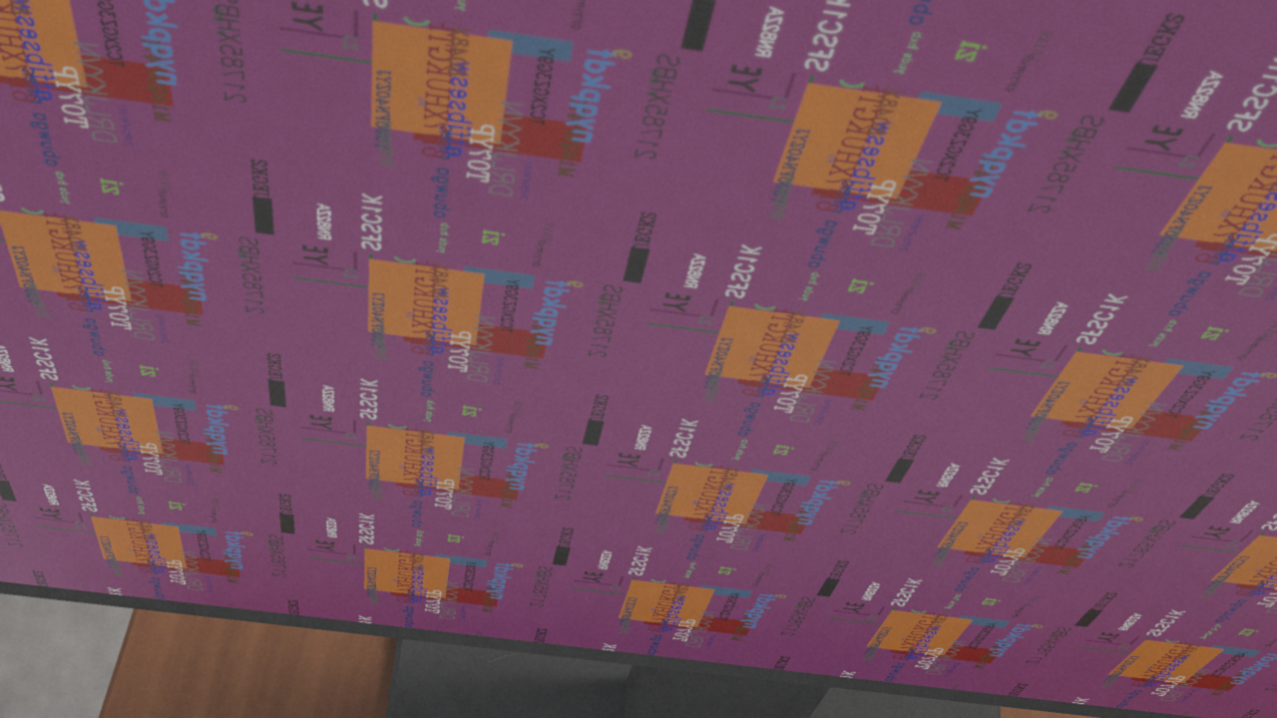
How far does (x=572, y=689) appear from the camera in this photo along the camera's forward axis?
24.76 inches

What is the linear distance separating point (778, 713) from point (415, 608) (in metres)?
0.145

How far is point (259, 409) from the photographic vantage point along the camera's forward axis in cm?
39.7

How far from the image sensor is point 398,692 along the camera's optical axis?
0.620m

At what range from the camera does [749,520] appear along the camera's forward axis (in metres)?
0.430

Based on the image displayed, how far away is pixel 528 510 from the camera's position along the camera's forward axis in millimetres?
434

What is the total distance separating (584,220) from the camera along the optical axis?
325 mm

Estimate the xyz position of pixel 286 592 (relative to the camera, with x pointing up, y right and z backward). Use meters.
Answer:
(-0.064, -0.097, -0.491)

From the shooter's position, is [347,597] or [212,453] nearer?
[212,453]

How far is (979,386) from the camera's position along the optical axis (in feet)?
1.205

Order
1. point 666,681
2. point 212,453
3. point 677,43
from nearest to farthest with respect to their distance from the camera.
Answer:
point 677,43 < point 212,453 < point 666,681

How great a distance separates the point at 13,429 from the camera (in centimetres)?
41.4

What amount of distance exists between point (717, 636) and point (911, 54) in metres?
0.253

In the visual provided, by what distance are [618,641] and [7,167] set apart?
0.796ft

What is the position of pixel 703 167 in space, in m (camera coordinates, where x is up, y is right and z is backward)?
(0.033, 0.011, -0.308)

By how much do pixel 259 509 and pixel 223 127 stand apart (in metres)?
0.159

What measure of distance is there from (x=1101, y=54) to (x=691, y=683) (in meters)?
0.327

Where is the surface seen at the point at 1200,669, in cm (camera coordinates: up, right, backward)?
(-8.6, 15.6, -49.5)

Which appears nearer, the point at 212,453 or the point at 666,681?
the point at 212,453

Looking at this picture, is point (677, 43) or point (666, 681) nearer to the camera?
point (677, 43)

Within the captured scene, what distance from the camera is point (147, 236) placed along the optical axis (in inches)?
13.35

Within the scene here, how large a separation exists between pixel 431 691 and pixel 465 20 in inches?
15.14

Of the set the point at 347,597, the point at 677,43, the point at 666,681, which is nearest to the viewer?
the point at 677,43
